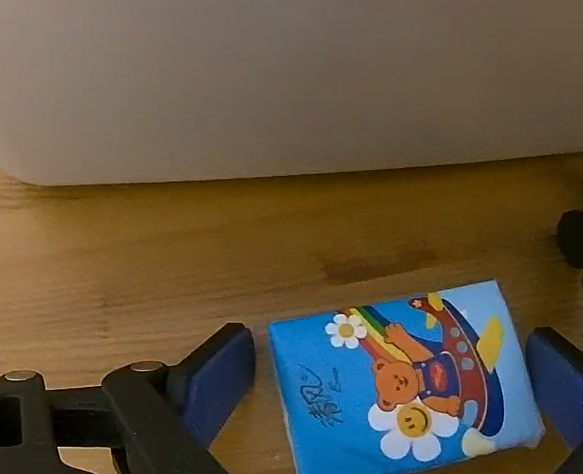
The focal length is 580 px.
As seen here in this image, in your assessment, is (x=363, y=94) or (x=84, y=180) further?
(x=84, y=180)

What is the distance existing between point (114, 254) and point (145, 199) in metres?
0.021

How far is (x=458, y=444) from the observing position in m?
0.125

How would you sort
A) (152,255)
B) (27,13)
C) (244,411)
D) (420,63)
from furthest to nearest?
(152,255) → (244,411) → (420,63) → (27,13)

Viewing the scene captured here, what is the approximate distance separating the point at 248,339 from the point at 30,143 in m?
0.085

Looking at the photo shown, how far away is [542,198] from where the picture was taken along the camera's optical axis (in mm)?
189

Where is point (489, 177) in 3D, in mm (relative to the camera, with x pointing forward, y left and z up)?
(193, -68, 21)

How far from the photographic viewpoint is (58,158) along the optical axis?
0.167 m

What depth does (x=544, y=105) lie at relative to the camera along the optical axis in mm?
157

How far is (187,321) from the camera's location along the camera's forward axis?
0.171 metres

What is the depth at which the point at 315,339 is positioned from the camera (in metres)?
0.142

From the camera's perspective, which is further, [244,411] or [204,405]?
[244,411]

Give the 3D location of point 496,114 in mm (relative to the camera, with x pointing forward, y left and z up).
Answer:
(159, -59, 36)

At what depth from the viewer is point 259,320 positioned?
171 mm

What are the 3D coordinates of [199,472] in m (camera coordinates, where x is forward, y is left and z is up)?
(0.073, 0.013, -0.031)

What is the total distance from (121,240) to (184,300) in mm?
30

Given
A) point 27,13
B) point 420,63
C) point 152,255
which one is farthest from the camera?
point 152,255

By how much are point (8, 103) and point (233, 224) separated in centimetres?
8.0

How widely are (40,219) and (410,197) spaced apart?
125 millimetres

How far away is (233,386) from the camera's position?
13.1 cm

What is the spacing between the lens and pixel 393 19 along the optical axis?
11.9 centimetres

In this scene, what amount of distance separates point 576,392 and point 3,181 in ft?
0.625

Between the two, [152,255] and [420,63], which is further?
[152,255]
